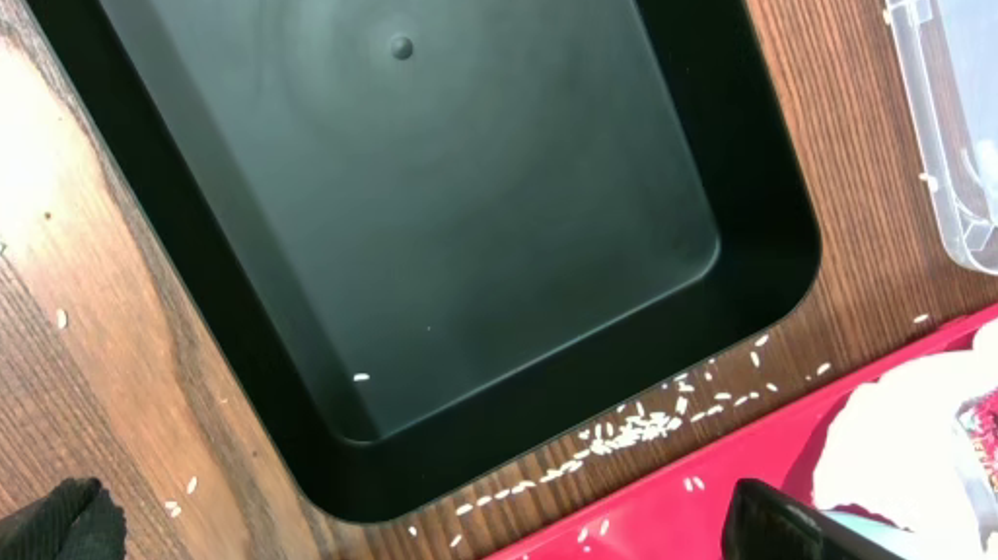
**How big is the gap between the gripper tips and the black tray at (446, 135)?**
~15 cm

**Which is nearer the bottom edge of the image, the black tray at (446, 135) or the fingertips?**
the fingertips

